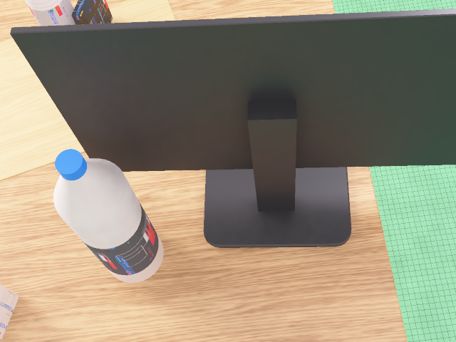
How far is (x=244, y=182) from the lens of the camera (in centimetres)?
95.2

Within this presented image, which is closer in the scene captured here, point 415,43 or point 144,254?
point 415,43

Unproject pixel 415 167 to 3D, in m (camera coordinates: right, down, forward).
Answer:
(0.526, -0.009, 1.721)

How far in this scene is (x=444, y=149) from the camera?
0.794 m

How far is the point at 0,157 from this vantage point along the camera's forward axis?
40.13 inches

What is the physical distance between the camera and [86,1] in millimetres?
1036

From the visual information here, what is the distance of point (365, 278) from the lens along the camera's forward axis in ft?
2.886

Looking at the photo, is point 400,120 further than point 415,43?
Yes

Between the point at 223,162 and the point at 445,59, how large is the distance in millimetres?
331

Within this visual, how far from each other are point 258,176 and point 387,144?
0.172 metres

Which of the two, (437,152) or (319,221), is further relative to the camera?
(319,221)

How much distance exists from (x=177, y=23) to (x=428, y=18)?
0.234 m

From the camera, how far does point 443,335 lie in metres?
1.518

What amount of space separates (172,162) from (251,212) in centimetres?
15.7

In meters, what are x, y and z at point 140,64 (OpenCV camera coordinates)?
(-0.091, -0.111, 0.641)

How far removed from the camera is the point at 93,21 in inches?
41.42

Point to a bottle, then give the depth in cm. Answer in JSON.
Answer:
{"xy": [107, 216], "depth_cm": 69.8}

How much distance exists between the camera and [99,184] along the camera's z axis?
67.9 cm
